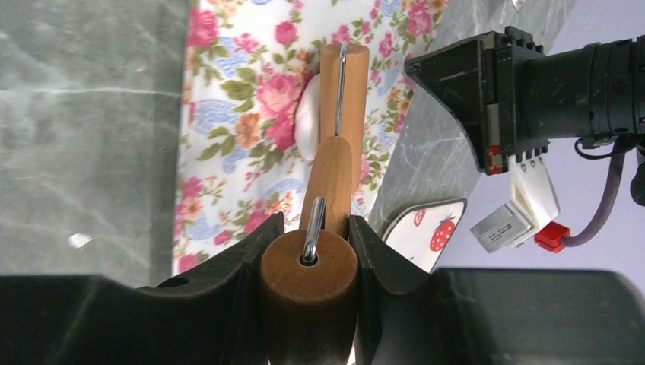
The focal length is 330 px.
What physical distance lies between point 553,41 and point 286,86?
1.811 ft

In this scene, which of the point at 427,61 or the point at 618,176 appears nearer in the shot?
the point at 618,176

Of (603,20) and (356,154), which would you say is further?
(603,20)

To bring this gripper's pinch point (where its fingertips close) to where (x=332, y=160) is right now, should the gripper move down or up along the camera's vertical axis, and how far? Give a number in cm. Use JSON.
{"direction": "up", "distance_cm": 3.0}

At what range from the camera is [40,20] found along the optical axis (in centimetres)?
13.3

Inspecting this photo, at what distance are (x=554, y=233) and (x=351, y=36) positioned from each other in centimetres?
21.2

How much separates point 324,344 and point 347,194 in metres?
0.077

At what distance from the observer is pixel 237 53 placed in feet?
0.629

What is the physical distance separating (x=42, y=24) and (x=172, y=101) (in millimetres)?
61

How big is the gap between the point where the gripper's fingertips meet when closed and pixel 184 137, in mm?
104

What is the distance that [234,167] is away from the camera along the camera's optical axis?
0.230 metres

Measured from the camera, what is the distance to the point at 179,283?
7.4cm

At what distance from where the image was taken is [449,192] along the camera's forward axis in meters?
0.563

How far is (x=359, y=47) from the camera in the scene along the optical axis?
20.5 cm

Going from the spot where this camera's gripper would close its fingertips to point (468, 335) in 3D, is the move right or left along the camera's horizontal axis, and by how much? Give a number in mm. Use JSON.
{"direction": "right", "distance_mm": 19}

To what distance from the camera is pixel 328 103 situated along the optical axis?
0.701 ft

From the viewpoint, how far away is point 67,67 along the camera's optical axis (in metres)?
0.145

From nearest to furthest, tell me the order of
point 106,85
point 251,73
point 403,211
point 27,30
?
1. point 27,30
2. point 106,85
3. point 251,73
4. point 403,211

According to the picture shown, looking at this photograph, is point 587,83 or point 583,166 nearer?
point 587,83

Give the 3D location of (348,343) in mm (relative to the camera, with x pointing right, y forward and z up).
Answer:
(6, 103, -51)

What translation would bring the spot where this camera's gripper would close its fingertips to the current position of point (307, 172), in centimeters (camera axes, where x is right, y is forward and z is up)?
(-1.2, 13.6, 2.6)

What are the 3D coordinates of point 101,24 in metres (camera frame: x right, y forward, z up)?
(-0.102, 0.146, 0.070)

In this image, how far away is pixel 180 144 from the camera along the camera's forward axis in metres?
0.199

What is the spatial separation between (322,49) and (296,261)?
5.99 inches

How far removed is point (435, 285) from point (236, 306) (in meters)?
0.055

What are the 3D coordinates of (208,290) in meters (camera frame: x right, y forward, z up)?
(-0.023, 0.064, -0.021)

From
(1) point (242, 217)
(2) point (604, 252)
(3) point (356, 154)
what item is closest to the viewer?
(3) point (356, 154)
